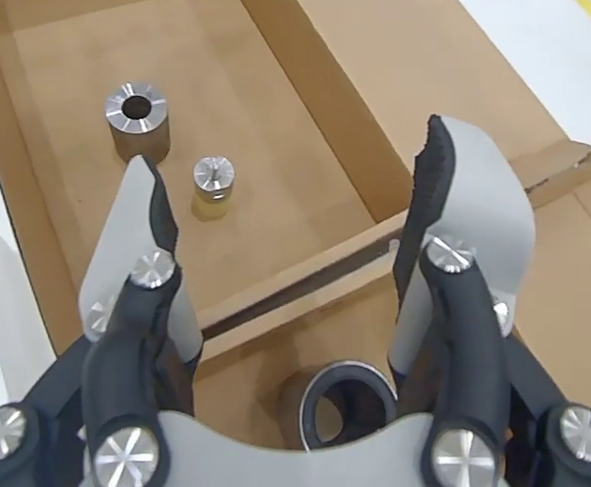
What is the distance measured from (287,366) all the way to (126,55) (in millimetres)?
262

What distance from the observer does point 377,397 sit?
0.237 metres

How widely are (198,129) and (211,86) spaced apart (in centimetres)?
4.0

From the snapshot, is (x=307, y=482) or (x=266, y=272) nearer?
(x=307, y=482)

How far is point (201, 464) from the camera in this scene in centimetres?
6.5

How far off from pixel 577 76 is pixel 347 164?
138.5cm

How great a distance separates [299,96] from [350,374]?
22.1 centimetres

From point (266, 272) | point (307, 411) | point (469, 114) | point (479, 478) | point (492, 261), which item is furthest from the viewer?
point (469, 114)

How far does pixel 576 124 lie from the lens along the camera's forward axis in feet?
4.071

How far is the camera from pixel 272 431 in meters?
0.290

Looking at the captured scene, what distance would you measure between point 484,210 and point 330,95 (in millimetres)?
249

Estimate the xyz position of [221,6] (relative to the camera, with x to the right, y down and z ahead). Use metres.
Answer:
(-0.069, -0.208, 0.370)

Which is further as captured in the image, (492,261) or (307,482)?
(492,261)

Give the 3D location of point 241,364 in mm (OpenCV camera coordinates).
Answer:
(-34, 73, 297)

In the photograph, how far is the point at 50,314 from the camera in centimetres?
22.8

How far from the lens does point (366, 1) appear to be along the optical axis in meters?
0.361

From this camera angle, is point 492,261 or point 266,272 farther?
point 266,272

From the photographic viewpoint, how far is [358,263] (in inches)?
10.68

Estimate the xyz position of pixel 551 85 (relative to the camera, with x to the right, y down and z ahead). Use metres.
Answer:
(0.783, -0.473, 1.273)

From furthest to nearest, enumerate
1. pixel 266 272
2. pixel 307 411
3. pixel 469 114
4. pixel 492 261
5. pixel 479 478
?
pixel 469 114 → pixel 266 272 → pixel 307 411 → pixel 492 261 → pixel 479 478

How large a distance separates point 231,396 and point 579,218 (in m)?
0.319

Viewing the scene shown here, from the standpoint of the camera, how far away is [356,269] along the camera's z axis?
0.847 feet

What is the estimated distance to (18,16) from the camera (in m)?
0.335
